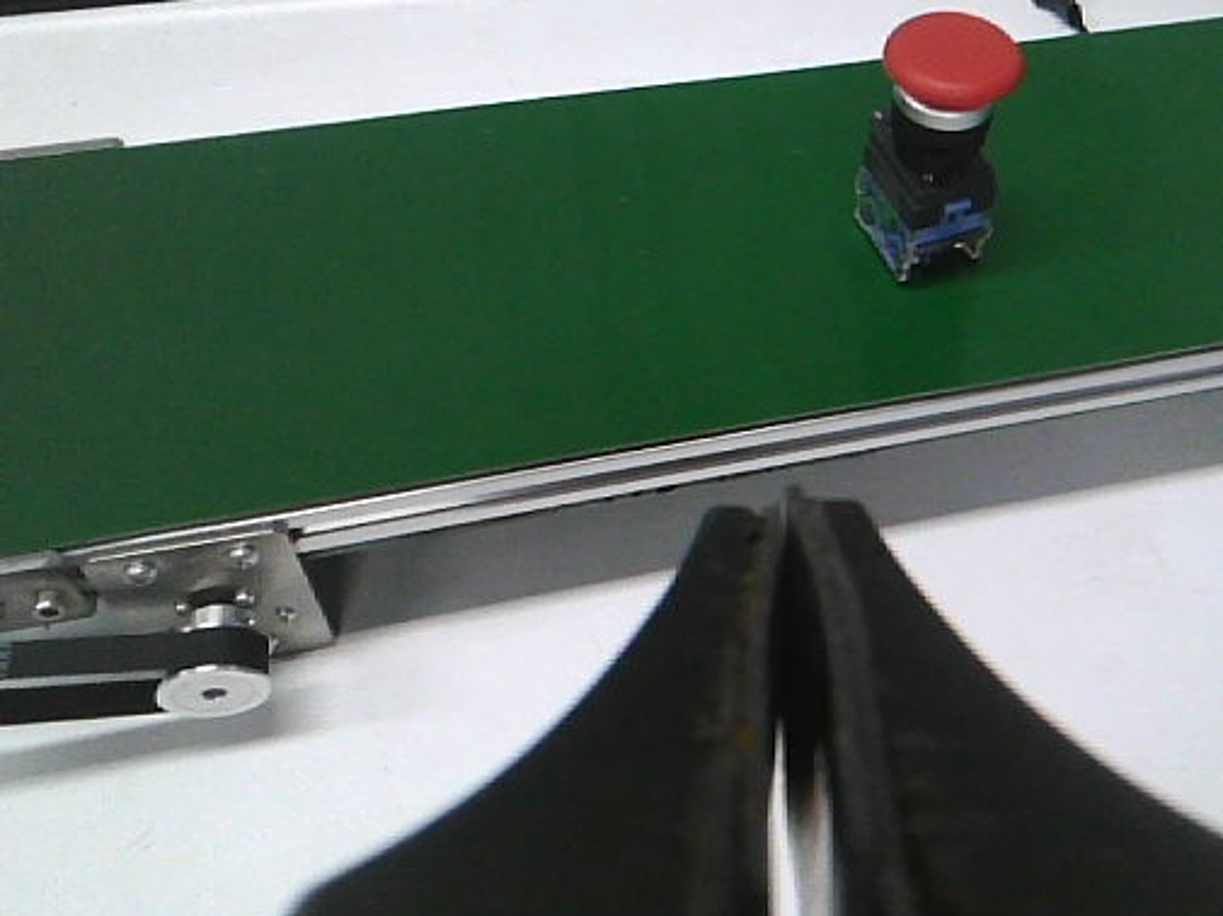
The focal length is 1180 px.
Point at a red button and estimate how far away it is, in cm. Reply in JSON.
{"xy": [955, 61], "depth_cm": 31.1}
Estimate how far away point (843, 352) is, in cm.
34.8
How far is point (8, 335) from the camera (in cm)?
34.1
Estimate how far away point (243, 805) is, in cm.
32.7
